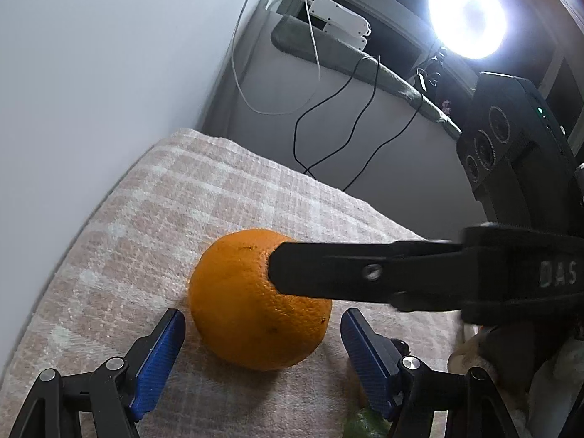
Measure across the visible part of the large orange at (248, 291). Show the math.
True size ~ 6.8 cm
Edge pixels: (217, 239), (294, 365)
Size in pixels = sqrt((294 - 217)**2 + (365 - 239)**2) = 148 px
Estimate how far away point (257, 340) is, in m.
0.098
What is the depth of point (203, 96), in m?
0.358
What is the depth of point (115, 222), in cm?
15.0
